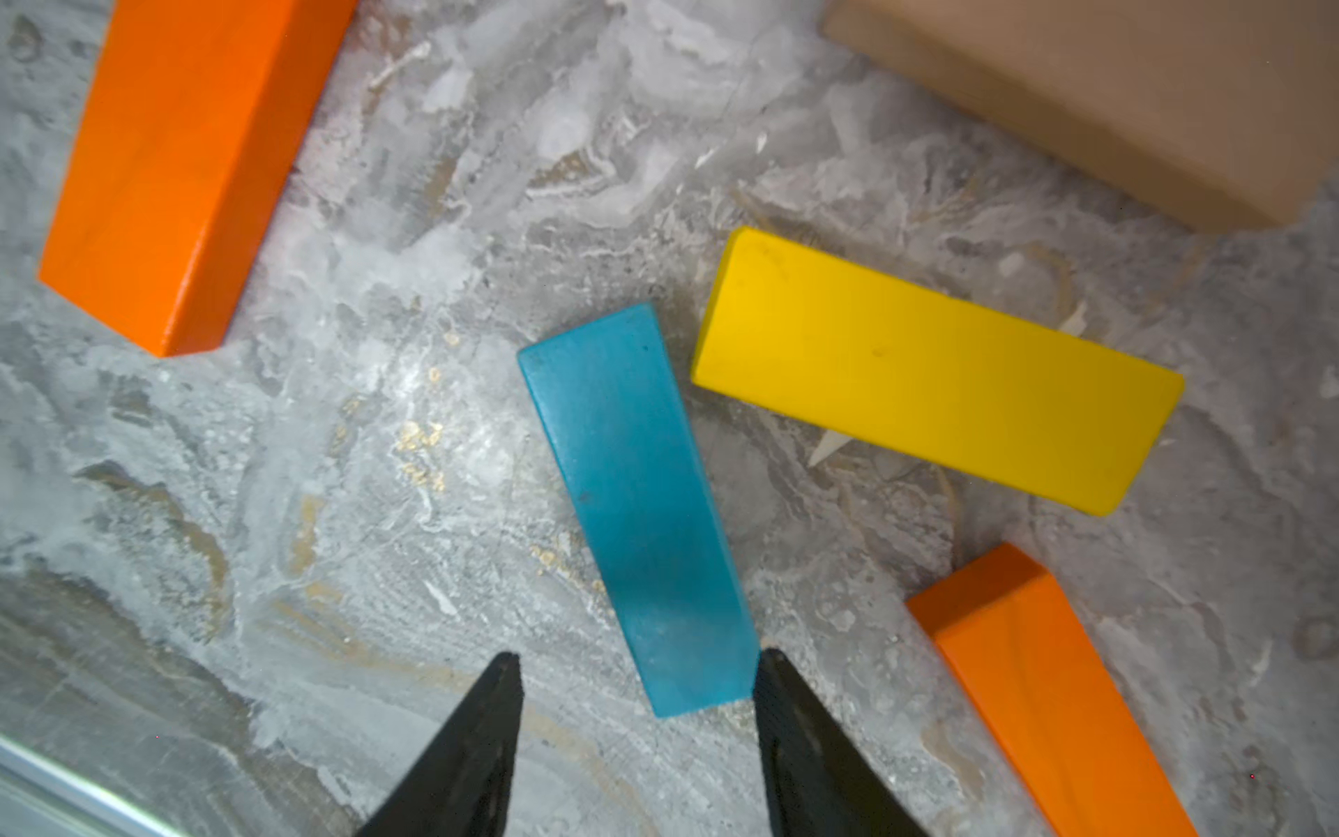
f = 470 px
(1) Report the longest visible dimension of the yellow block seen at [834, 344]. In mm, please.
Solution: 92 millimeters.
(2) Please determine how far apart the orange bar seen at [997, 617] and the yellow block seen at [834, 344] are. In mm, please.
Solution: 72 millimeters.
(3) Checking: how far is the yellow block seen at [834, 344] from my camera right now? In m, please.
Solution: 0.091 meters.
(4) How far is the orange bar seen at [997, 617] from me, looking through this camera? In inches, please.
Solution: 4.2 inches.
